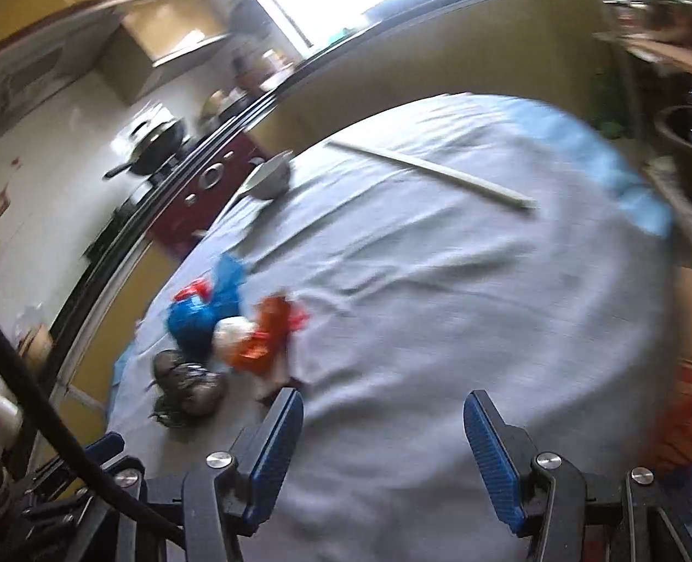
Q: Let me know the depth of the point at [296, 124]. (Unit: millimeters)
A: 1397 mm
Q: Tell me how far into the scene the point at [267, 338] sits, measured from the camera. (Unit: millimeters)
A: 260 mm
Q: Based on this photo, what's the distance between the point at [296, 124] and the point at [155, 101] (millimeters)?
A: 826 mm
